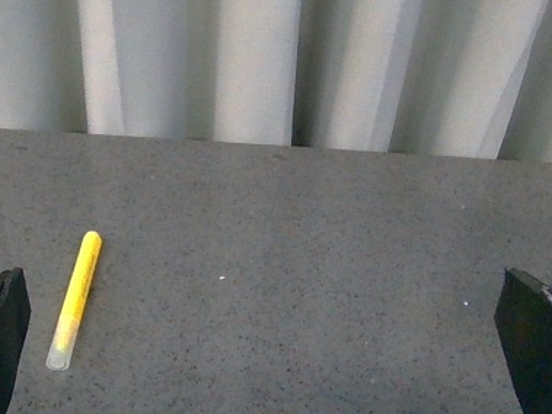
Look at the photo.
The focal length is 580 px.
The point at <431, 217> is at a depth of 23.1 inches.
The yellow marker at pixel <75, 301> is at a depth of 16.5 inches.
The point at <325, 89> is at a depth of 25.7 inches.
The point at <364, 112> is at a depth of 25.7 inches.
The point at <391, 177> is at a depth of 25.3 inches.
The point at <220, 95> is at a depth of 25.5 inches.
